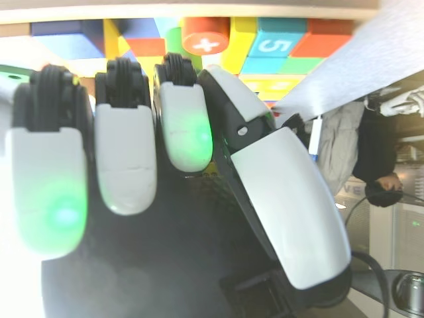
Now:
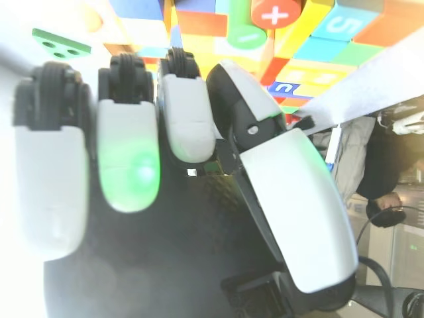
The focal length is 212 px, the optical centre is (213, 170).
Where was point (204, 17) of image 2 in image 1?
[153, 42]
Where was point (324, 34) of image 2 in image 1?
[261, 54]
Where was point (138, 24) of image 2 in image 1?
[84, 63]
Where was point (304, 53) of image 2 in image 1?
[249, 69]
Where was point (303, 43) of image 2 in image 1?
[244, 62]
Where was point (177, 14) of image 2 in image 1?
[126, 41]
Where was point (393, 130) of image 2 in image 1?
[381, 112]
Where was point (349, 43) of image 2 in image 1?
[287, 58]
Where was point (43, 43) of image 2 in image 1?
[9, 76]
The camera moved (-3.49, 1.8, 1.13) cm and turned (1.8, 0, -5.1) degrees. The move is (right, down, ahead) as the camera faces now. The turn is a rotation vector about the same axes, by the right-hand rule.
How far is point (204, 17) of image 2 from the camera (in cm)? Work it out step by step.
In image 1: (153, 42)
Lens distortion: too large to triangulate
Depth ≈ 17.3 cm
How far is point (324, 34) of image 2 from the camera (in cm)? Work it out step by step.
In image 1: (261, 54)
Lens distortion: too large to triangulate
Depth ≈ 13.8 cm
